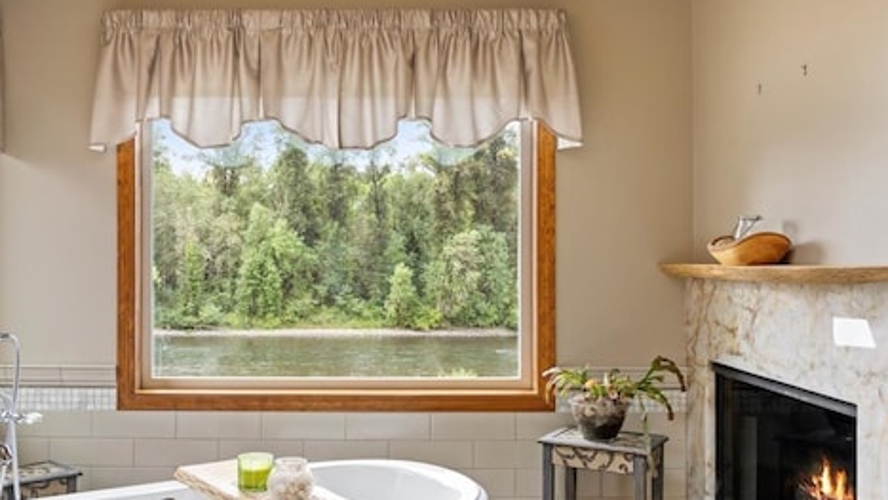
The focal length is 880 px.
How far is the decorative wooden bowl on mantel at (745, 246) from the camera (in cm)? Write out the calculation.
Endpoints: (707, 250), (792, 246)
Real size ≈ 27.8 cm
Apparent size = √((792 - 707)² + (250 - 246)²) = 85 px
Depth = focal length × real size / apparent size = 880 × 27.8 / 85 = 287.8 cm
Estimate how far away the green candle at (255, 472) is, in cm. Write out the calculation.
Endpoints: (255, 451), (255, 492)
Real size ≈ 13.2 cm
Apparent size = 492 - 451 = 41 px
Depth = focal length × real size / apparent size = 880 × 13.2 / 41 = 283.3 cm
